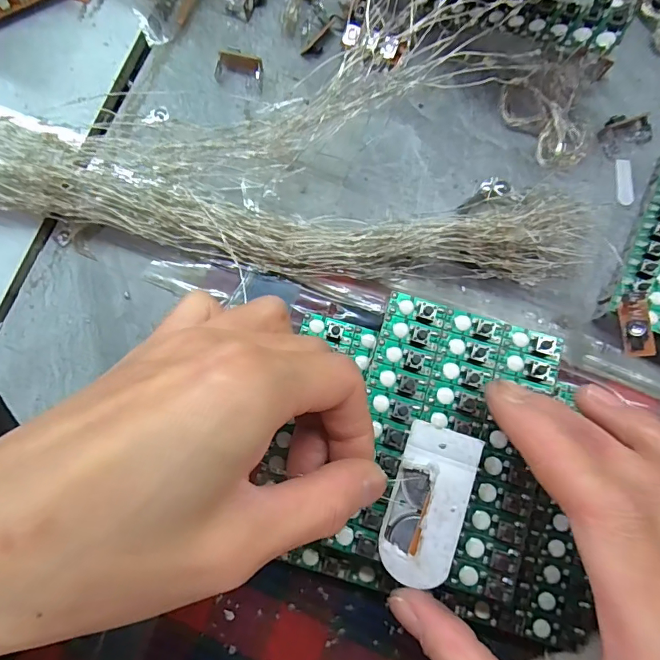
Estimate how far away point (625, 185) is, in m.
0.210
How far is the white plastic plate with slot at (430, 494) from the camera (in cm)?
14.7
